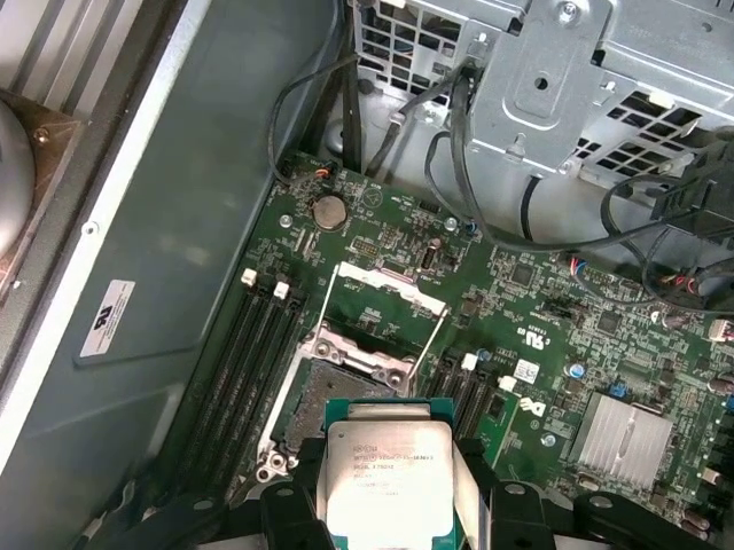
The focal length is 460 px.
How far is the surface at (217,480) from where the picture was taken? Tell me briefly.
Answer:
About 26.9 cm from the camera.
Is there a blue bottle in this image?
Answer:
No.
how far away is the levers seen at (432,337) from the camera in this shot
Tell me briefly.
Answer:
Estimated at 27.2 cm.
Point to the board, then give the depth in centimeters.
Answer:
(551,345), 27.2 cm
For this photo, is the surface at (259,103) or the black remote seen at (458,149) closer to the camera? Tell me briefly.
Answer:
I'd need a view that shows the black remote, and this one doesn't.
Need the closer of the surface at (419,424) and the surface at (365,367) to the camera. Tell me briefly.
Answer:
The surface at (419,424) is nearer the lens.
